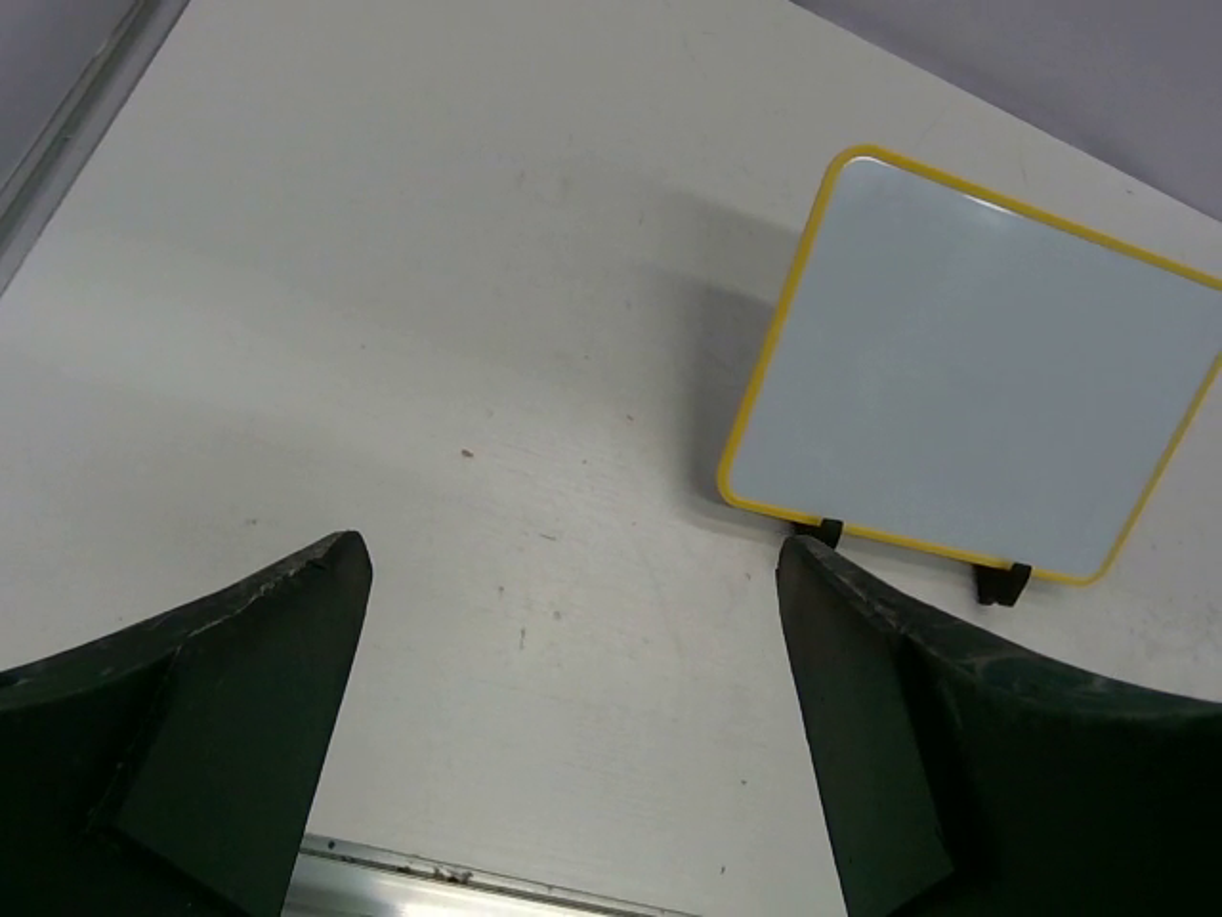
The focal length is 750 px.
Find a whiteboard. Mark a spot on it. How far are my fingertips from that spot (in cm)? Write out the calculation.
Where the fingertips would meet: at (569, 550), depth ≈ 14.9 cm
Whiteboard: at (982, 377), depth ≈ 44.5 cm
Forward = object depth - fingertip depth = 44.5 - 14.9 = 29.6 cm
Right of the fingertips ≈ 23.6 cm
Down from the fingertips ≈ -7.0 cm
Distance = √(forward² + right² + down²) = √(29.6² + 23.6² + (-7.0)²) = 38.5 cm
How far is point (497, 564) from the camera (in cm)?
41.9
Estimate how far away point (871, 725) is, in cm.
9.8
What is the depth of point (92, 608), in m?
0.353
